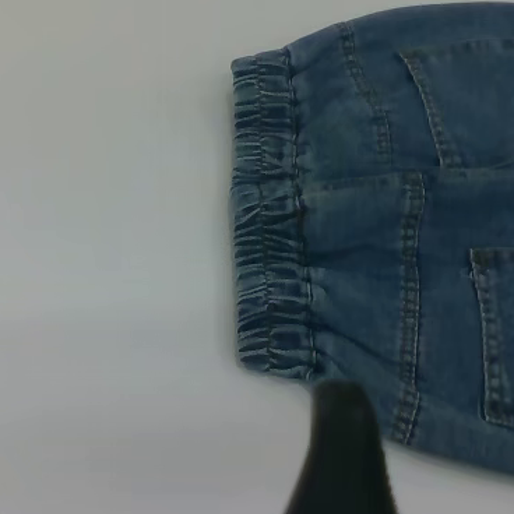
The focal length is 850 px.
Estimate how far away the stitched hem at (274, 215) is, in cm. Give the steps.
Real size: about 4.4 cm
Opposite edges: (232, 219), (303, 213)
Apparent size = sqrt((303 - 232)^2 + (219 - 213)^2) = 71 px
Distance from the camera = focal length * real size / apparent size = 850 * 4.4 / 71 = 52.7 cm
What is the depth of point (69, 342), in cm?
49.7
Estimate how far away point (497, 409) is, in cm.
46.4
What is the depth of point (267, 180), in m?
0.55
